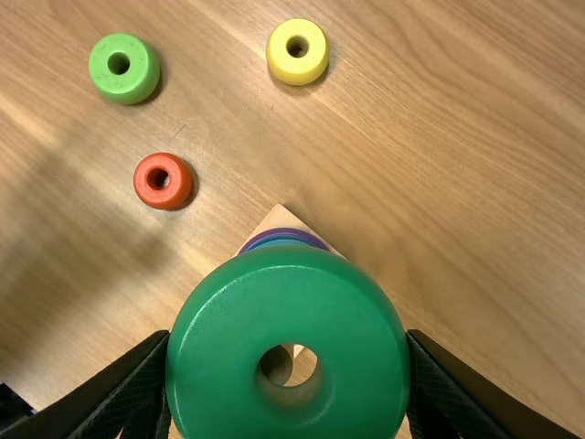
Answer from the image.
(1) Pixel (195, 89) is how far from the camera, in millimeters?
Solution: Roughly 289 mm.
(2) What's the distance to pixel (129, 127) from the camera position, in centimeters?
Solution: 29 cm, roughly.
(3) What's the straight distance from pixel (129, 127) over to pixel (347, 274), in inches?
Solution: Close to 11 in.
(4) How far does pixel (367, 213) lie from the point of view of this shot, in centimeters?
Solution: About 28 cm.
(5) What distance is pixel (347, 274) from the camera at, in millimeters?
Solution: Around 79 mm.
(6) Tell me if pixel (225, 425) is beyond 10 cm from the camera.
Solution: No.
